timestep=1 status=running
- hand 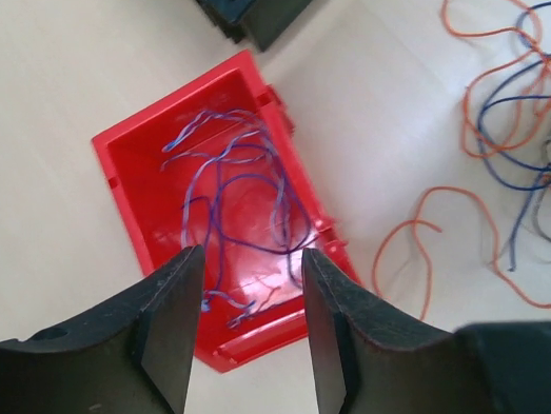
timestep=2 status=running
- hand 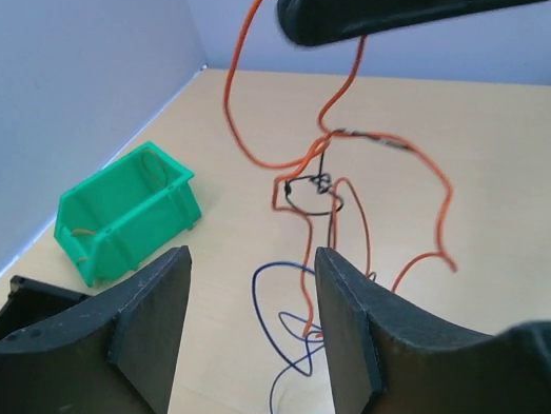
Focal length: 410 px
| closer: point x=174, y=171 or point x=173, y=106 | point x=174, y=171 |
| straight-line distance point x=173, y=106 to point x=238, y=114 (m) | 0.15 |
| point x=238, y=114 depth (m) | 0.74 |
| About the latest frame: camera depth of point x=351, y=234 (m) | 0.50 |
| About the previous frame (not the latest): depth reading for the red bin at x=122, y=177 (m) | 0.27 |
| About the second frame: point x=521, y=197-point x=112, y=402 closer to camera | point x=112, y=402 |
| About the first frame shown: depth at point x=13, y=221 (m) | 0.37 |
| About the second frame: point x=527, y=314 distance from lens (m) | 0.39 |
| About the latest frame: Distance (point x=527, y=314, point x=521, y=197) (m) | 0.16 |
